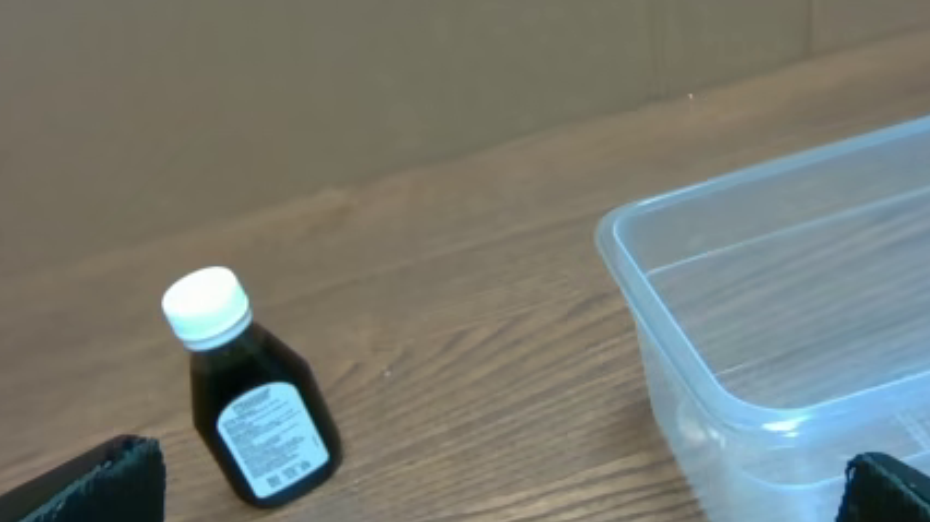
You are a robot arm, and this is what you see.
Edge to edge, the white cap @ (204, 300) spans 2.9 cm.
The container @ (913, 291) has a depth from the camera of 34.9 cm.
distance from the white cap @ (204, 300) to the container @ (913, 291) is roughly 32.9 cm
